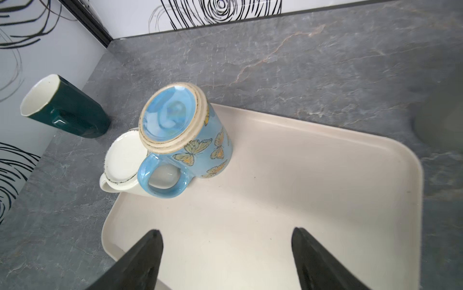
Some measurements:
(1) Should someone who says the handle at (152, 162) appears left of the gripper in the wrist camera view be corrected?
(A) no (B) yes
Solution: A
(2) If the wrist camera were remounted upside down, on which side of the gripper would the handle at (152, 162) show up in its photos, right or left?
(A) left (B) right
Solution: B
